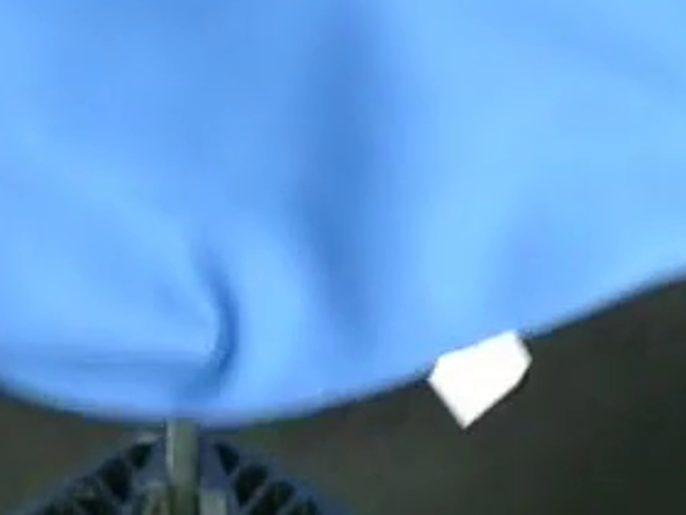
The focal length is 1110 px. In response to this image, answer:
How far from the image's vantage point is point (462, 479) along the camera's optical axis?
7.63 inches

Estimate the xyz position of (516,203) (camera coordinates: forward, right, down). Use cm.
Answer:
(17.8, 2.7, -0.8)

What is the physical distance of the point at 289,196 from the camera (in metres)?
0.177

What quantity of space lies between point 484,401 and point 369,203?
0.042 meters

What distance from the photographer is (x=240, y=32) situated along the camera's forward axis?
0.569ft

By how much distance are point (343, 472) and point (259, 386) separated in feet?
0.082

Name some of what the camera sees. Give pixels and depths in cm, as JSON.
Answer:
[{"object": "blue shirt", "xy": [318, 54], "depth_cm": 17.3}, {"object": "small white label", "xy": [482, 374], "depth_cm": 19.0}]

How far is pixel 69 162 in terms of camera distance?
0.171 m

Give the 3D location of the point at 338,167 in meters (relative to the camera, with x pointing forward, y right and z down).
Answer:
(0.176, -0.001, -0.014)

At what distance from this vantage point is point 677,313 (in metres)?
0.190

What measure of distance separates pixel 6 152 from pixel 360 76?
56mm

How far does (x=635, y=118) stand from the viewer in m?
0.179

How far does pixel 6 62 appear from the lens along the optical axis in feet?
0.555

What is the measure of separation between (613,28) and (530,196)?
2.9 cm

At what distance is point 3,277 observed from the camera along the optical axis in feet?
0.563
